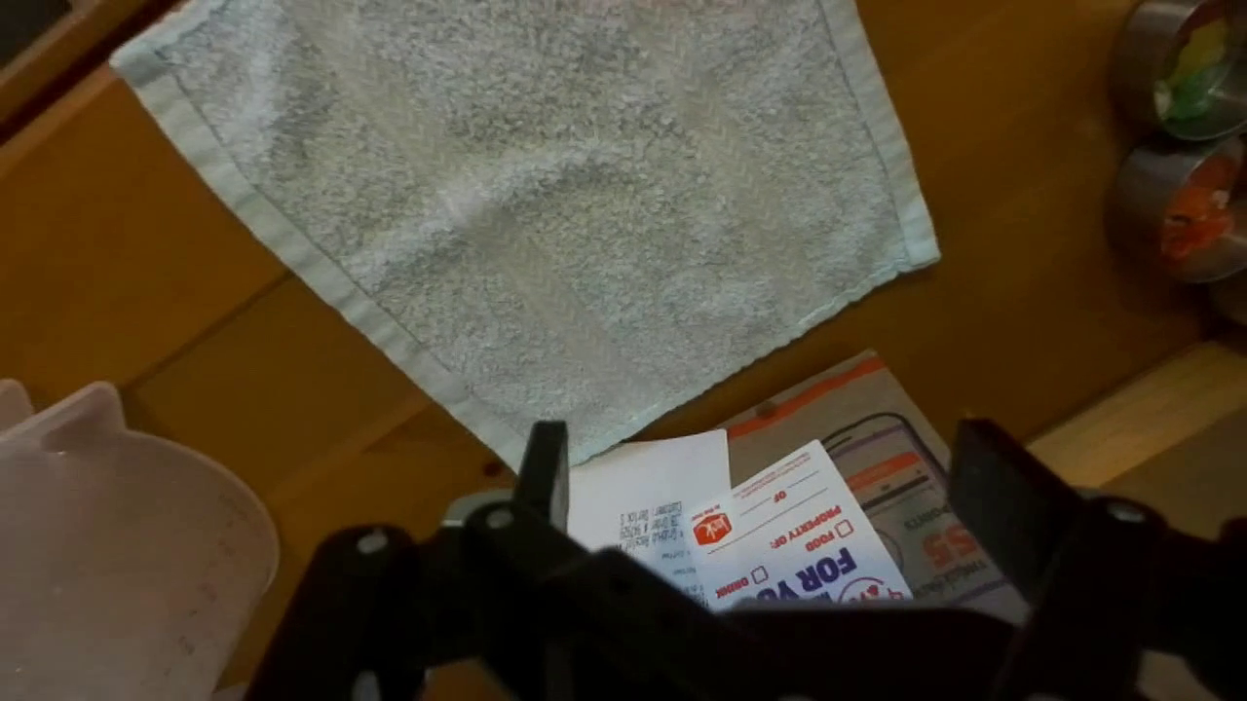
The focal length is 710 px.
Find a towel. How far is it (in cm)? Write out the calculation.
Location: (585, 213)
Endpoints: (250, 232), (932, 232)
Apparent span = 932 − 250 = 682 px
Real span ≈ 28.2 cm
Depth = focal length × real span ÷ apparent span = 710 × 28.2 ÷ 682 = 29.4 cm
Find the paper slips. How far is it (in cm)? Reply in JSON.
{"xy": [798, 536], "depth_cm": 27.1}
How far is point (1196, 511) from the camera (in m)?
0.354
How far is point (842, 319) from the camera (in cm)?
33.9
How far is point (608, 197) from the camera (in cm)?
28.6
